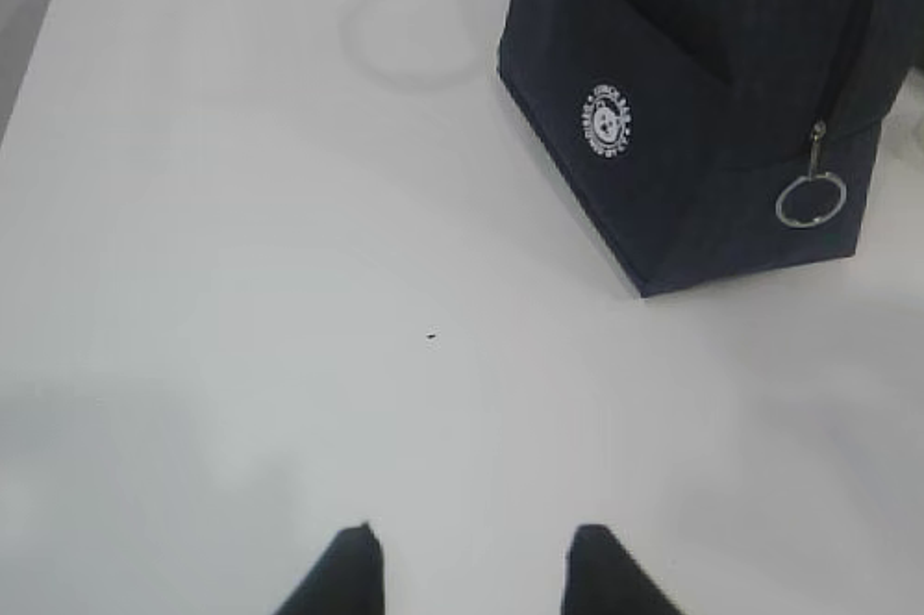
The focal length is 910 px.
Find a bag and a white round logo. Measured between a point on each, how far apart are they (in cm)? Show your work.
Bag: pixel (704, 84), depth ≈ 37.7 cm
White round logo: pixel (606, 112), depth ≈ 44.7 cm
Gap across the image ≈ 3.0 cm
Depth gap = 44.7 - 37.7 = 7.0 cm
Straight-line distance = √(gap across the image² + depth gap²) = √(3.0² + 7.0²) = 7.6 cm
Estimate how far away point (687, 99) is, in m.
0.39
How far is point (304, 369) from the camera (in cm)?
44.6
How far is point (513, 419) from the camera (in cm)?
42.1
